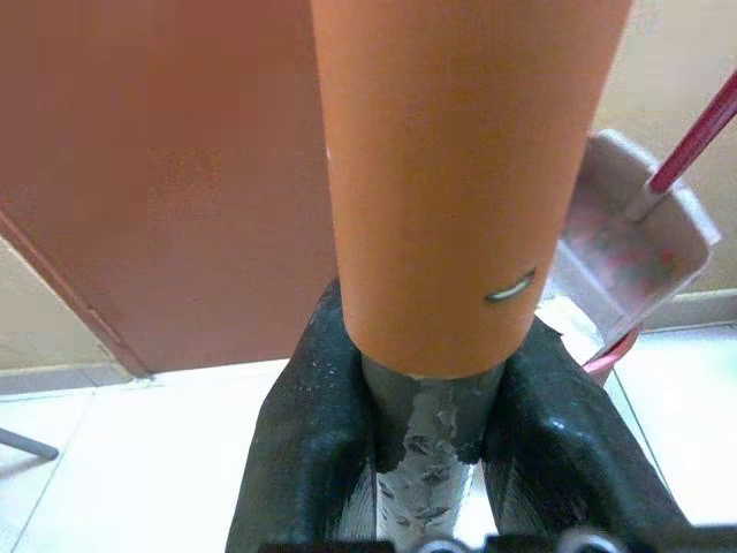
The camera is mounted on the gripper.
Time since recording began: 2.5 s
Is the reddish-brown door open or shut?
Shut
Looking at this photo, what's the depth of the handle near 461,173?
5.2 centimeters
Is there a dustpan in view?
Yes, there is a dustpan on the right.
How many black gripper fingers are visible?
Two
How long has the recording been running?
2.5 seconds
